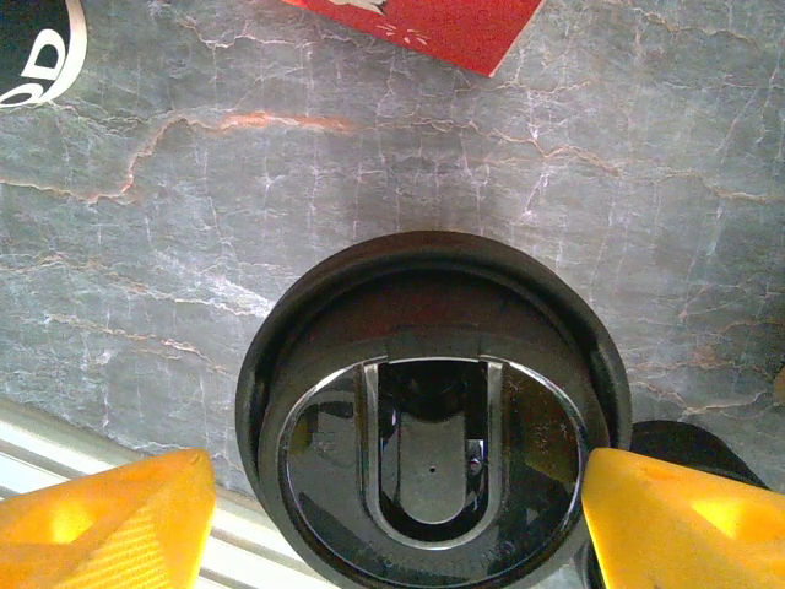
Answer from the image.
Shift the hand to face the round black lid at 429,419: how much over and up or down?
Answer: Right 0.01m, up 0.01m.
